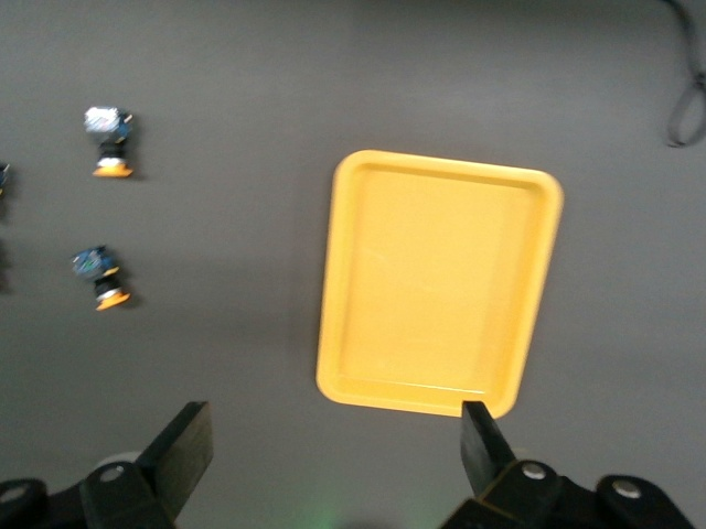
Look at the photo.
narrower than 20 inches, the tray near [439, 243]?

yes

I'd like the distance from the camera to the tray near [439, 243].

0.541 meters

